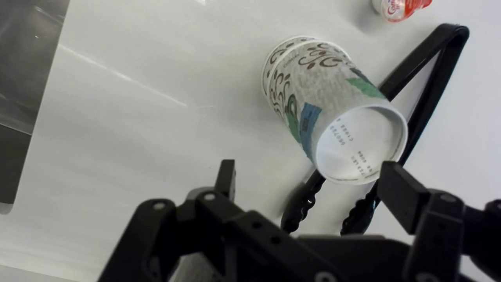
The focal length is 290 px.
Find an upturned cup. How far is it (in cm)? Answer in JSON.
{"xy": [336, 100], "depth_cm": 18.1}
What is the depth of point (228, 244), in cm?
9.7
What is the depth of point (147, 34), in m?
0.269
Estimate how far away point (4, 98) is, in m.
0.451
